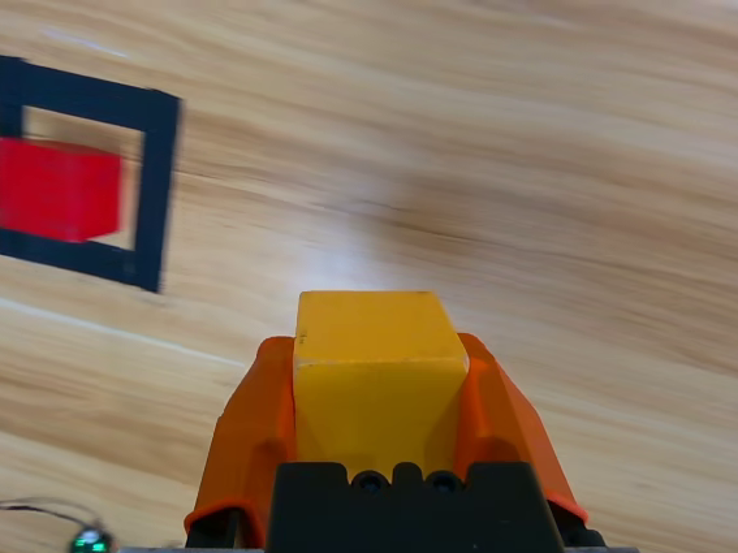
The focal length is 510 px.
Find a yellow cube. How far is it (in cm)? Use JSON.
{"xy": [379, 357], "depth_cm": 11.8}
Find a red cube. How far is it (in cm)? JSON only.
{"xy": [57, 189], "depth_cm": 22.6}
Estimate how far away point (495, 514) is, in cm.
7.4
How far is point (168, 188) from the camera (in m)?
0.261
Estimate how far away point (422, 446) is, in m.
0.128
